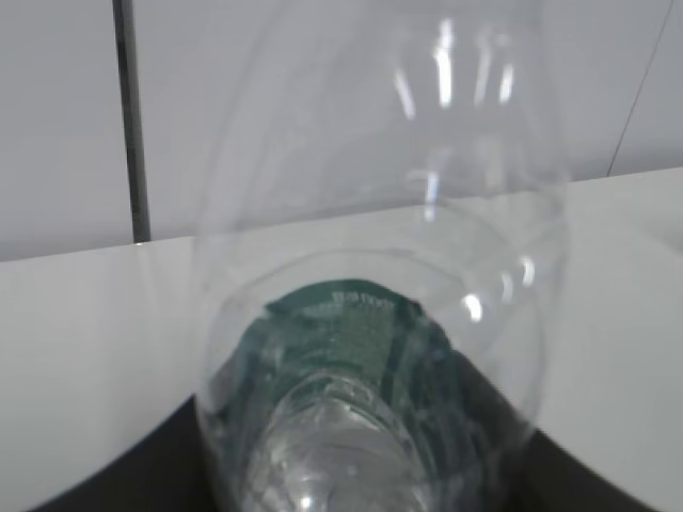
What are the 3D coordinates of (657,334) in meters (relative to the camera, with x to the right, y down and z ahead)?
(0.155, 0.047, 0.259)

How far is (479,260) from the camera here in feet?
0.995

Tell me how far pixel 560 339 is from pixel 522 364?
0.099 ft

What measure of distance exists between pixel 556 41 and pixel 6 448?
0.389 metres

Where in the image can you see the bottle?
[372,320]

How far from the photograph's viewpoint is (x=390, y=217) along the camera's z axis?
0.339 metres

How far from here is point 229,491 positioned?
92 mm

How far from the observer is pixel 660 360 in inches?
9.54

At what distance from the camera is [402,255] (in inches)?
11.74

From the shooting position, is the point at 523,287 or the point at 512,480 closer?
the point at 512,480

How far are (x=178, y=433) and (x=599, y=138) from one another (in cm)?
46.1

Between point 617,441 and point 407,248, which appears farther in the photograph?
point 407,248

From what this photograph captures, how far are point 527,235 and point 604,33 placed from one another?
176 mm

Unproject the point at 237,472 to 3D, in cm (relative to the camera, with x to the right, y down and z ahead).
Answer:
(-1.9, 4.2, 9.6)

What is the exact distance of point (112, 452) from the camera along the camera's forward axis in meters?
0.170

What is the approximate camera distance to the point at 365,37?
30.0cm

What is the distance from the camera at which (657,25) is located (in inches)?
16.36

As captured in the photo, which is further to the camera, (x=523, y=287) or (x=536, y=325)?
(x=523, y=287)
